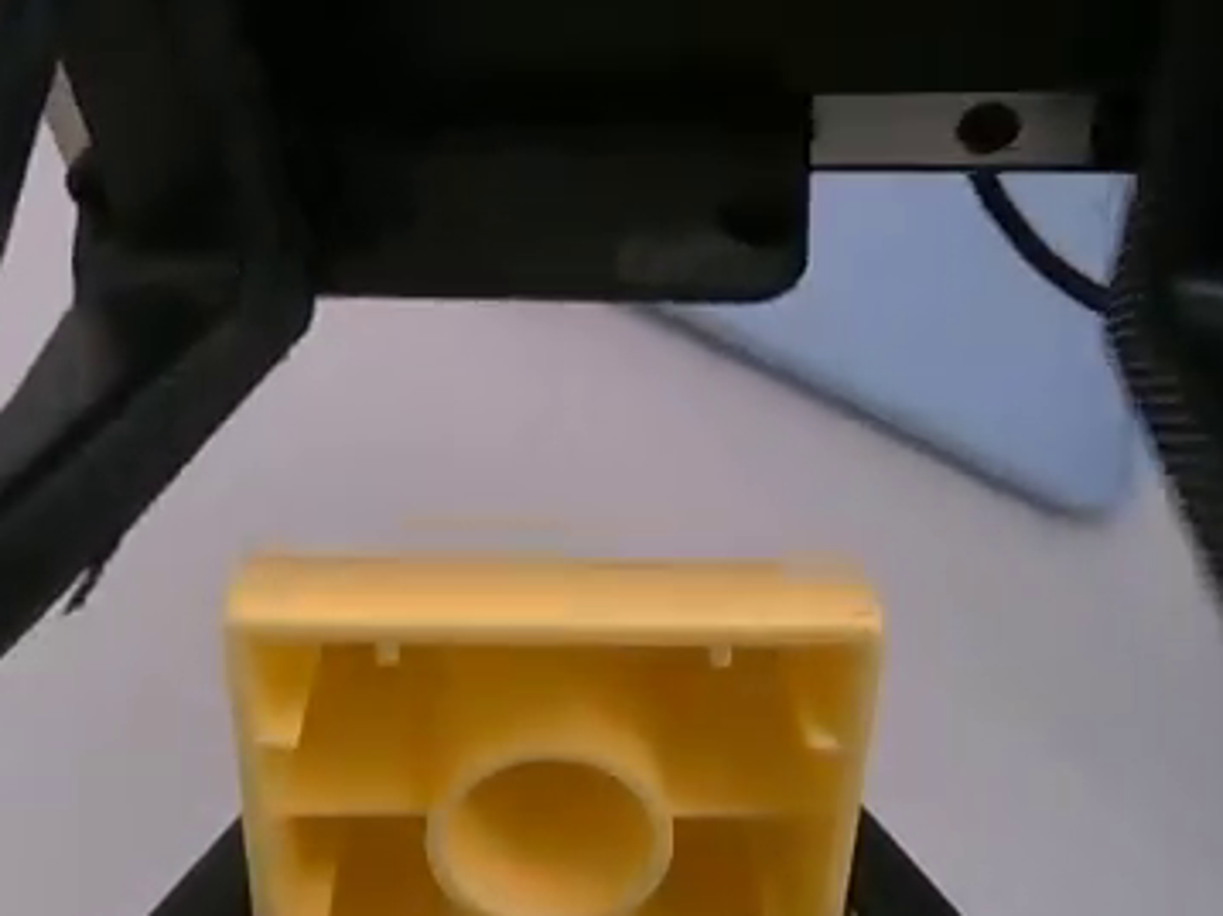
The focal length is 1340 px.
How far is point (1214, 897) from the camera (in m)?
0.40
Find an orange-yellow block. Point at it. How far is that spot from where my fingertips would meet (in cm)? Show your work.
Where the fingertips would meet: at (545, 862), depth ≈ 9.5 cm
Orange-yellow block: at (551, 791), depth ≈ 7.6 cm
Ahead = object depth - fingertip depth = 7.6 - 9.5 = -1.9 cm
Right of the fingertips ≈ 0.0 cm
Down from the fingertips ≈ -1.1 cm
Straight-line distance = √(ahead² + right² + down²) = √((-1.9)² + 0.0² + (-1.1)²) = 2.2 cm
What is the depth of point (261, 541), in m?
0.38
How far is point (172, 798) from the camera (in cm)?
31.9
